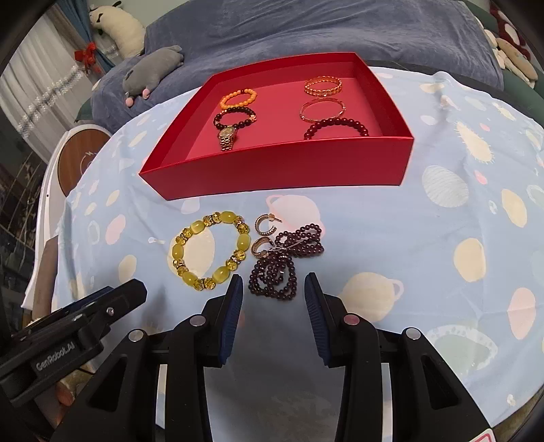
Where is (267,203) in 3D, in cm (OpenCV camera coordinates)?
(-0.5, -2.2, 17.4)

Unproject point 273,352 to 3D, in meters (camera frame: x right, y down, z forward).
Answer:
(0.000, 0.078, 0.118)

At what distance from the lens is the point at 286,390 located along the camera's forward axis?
10.2cm

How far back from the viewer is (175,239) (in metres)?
0.182

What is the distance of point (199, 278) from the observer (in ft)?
0.515

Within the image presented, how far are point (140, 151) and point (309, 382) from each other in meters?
0.416

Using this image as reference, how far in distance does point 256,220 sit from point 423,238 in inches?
5.15

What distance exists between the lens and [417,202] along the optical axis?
5.42 inches

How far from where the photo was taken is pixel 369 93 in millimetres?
200

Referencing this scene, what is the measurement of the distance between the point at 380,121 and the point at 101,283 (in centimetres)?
36.4

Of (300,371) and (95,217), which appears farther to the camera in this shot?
(95,217)

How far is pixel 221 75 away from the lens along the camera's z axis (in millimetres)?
280

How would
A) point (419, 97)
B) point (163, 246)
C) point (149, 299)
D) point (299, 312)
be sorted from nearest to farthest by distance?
point (299, 312)
point (149, 299)
point (163, 246)
point (419, 97)

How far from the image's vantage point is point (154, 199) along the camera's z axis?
8.81 inches

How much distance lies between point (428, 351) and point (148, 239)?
0.781 ft

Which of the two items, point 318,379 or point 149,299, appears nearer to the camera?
point 318,379

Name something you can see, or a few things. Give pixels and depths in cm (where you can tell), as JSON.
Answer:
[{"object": "yellow bead bracelet", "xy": [180, 253]}, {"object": "red tray", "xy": [272, 169], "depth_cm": 15.7}, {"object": "blue blanket", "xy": [306, 30]}, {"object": "gold watch", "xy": [226, 137], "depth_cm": 21.8}, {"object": "dark purple bead strand", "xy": [282, 268]}]

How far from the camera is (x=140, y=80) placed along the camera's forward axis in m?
0.723
